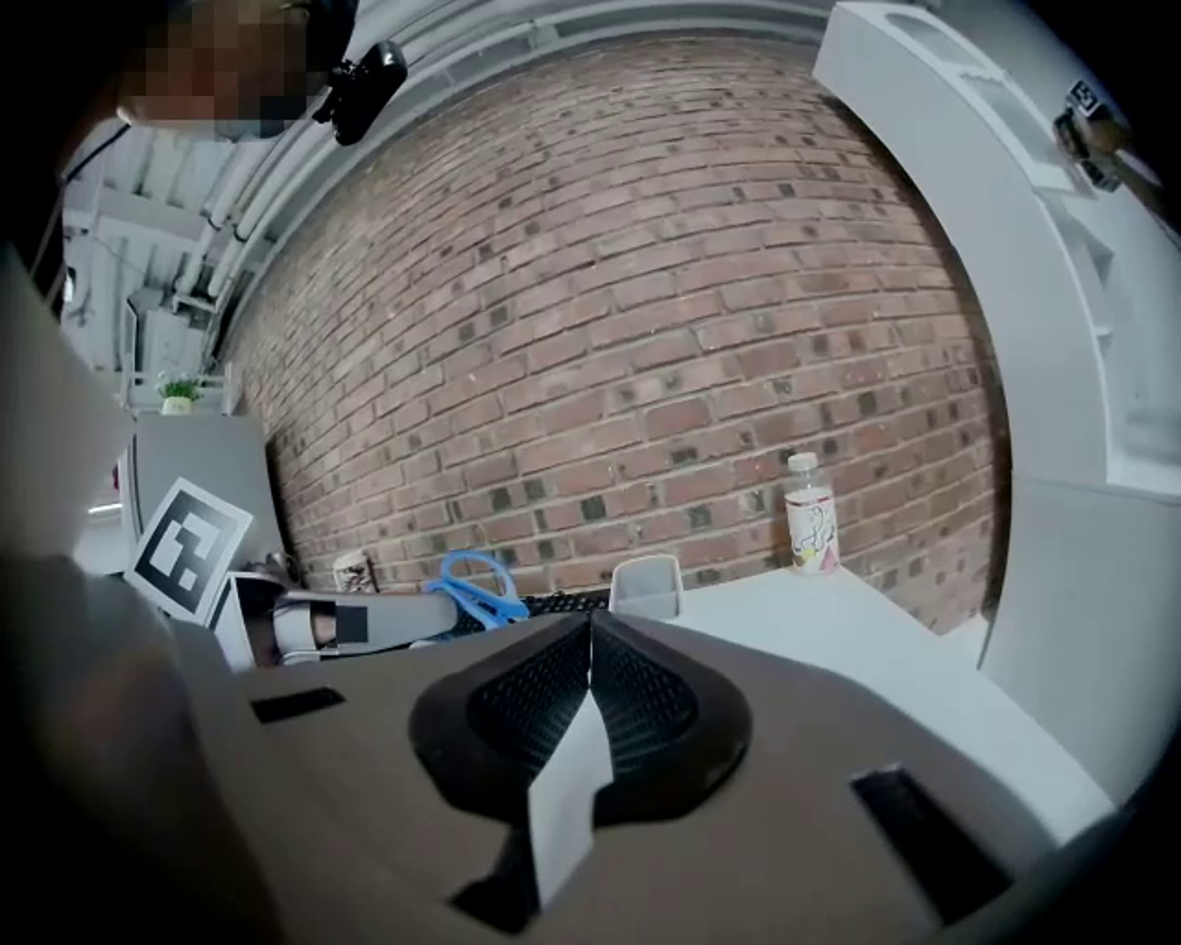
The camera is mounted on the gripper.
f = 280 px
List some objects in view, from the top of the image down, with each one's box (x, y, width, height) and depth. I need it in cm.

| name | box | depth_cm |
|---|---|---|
| clear plastic bottle | [786, 452, 54, 122] | 32.6 |
| white plastic container | [609, 554, 76, 66] | 39.4 |

